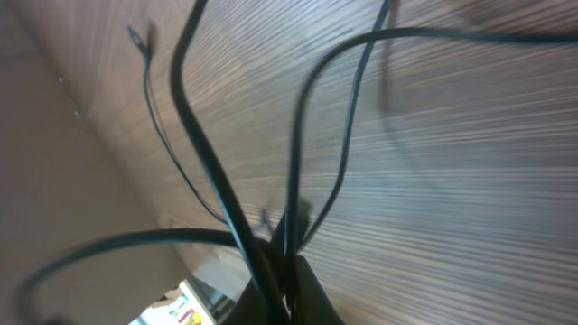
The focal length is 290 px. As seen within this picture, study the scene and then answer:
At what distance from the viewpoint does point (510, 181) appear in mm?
134

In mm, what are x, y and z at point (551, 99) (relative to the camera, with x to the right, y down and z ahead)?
(100, -23, 109)

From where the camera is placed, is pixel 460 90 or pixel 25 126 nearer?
pixel 460 90

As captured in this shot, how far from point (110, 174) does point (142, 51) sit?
1.701 feet

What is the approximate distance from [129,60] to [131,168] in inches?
14.17

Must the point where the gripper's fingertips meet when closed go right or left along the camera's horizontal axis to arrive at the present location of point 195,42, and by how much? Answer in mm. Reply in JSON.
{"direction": "left", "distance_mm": 75}

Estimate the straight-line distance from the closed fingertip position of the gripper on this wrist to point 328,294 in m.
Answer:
0.256

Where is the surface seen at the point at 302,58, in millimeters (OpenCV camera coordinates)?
(10, -63, 178)

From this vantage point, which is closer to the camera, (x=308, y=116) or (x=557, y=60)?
(x=557, y=60)

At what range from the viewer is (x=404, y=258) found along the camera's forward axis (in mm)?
209

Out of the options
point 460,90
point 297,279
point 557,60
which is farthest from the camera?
point 460,90

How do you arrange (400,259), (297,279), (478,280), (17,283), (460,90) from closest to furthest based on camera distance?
(297,279) < (460,90) < (478,280) < (400,259) < (17,283)

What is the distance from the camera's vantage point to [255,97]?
22.8cm

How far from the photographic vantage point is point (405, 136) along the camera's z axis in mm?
158

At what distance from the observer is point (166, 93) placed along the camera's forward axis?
0.328 meters

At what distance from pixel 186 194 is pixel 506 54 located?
0.450 meters

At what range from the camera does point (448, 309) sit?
205 mm

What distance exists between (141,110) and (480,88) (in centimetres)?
41.0

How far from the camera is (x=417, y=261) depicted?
20.1 cm

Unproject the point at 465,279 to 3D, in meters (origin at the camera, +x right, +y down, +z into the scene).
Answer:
(0.112, 0.074, 0.181)

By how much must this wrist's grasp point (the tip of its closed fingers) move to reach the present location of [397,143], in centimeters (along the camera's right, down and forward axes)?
(6.3, -4.5, 6.9)

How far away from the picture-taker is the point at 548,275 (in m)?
0.145

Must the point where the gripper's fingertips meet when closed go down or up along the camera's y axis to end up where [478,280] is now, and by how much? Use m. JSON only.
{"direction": "down", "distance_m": 0.037}

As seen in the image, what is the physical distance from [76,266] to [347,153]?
0.742 meters

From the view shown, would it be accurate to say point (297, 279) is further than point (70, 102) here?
No

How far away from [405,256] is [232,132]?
18.0 cm

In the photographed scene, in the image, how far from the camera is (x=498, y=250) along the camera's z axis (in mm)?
156
